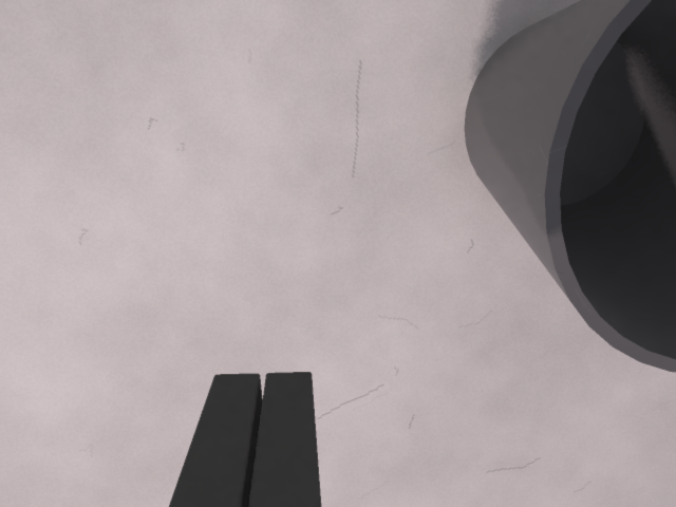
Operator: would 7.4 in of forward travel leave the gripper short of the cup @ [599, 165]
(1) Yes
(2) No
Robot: 2
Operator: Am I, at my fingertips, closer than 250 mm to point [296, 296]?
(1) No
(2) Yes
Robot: 2
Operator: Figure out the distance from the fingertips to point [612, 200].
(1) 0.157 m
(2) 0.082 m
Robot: 1
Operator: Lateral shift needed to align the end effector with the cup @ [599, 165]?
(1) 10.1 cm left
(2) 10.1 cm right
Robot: 2
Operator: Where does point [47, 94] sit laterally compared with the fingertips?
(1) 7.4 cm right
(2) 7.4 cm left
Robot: 2
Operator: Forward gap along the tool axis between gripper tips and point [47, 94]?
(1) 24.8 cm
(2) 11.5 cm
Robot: 2
